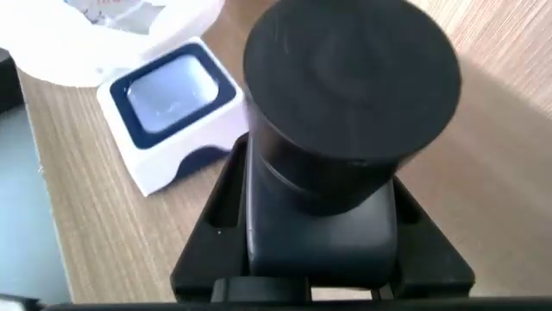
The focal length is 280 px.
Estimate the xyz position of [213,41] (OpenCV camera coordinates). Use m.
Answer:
(-0.079, -0.144, 0.355)

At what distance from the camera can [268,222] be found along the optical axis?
6.9cm

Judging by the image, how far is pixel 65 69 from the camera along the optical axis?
0.297 m

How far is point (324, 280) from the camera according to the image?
7.0 centimetres

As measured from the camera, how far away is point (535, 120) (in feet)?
0.941

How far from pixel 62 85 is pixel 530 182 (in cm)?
48.7

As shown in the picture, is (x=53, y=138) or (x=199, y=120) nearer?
(x=199, y=120)

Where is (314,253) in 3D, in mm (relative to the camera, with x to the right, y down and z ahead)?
(9, 24, 68)

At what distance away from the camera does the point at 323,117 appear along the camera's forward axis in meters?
0.044

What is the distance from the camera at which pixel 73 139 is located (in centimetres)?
28.0

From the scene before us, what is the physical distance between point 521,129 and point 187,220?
0.334m

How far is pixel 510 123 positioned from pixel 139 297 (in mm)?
374

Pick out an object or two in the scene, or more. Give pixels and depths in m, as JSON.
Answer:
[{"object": "cap", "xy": [350, 70], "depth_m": 0.047}, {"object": "scanner", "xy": [172, 95], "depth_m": 0.230}]

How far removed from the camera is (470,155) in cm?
26.5

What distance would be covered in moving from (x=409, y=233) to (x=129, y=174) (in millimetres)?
249

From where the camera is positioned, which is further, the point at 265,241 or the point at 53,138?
the point at 53,138

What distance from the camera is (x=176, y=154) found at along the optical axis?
228 millimetres

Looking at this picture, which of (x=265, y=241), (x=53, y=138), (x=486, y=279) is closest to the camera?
(x=265, y=241)
